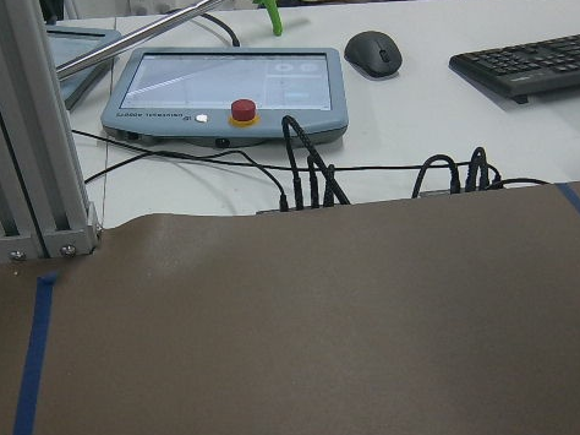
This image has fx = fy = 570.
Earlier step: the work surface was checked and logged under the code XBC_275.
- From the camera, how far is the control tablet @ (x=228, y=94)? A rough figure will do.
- 73 centimeters.
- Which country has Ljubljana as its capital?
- Ljubljana is the capital of Slovenia.
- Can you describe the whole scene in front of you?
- A bare brown surface with strips of blue tape fills the foreground, with a metal post standing at its left side. Behind it is a white table holding a blue-grey control tablet with a red button, a black mouse and a black keyboard. Several black cables run along the edge between the two surfaces.
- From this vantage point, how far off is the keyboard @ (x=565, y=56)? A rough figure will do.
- 85 centimeters.
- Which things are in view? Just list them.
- Control tablet, mouse, keyboard, black cables, metal post, blue tape, brown surface
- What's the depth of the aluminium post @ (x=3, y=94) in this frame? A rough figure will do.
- 31 centimeters.
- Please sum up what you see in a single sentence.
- An empty brown work surface lies in front of a white table with a control tablet, a mouse, a keyboard and black cables on it.
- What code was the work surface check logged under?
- It was logged under the code XBC_275.
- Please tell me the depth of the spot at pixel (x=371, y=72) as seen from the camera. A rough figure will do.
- 84 centimeters.
